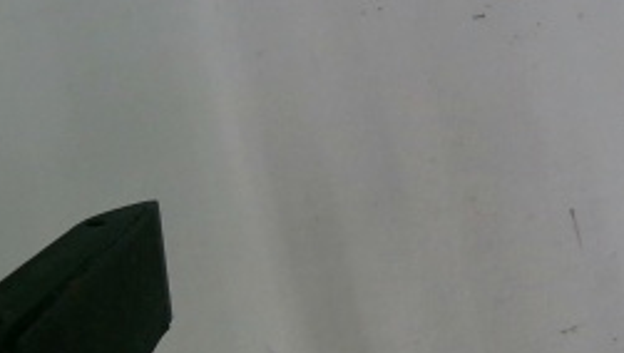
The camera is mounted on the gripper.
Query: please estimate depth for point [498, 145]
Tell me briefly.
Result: Roughly 20.3 centimetres from the viewpoint.
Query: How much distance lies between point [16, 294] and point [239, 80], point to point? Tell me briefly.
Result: Looks like 14.7 centimetres.
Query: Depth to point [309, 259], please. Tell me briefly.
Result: Roughly 20.0 centimetres from the viewpoint.
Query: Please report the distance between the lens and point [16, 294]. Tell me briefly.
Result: Estimated at 6.9 centimetres.
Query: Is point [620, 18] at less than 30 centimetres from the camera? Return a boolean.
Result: true
